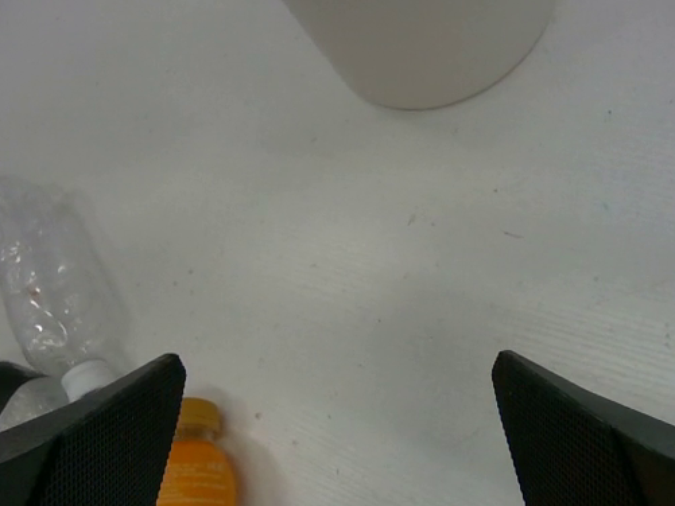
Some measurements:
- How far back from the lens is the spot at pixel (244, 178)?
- 40.3 cm
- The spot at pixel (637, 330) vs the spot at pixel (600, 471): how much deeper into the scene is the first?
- 18.3 cm
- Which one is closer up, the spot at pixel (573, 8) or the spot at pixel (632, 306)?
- the spot at pixel (632, 306)
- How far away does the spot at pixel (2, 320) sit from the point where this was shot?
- 46.1 cm
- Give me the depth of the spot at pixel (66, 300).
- 43.6 cm
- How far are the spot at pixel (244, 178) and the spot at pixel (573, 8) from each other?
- 24.8 cm
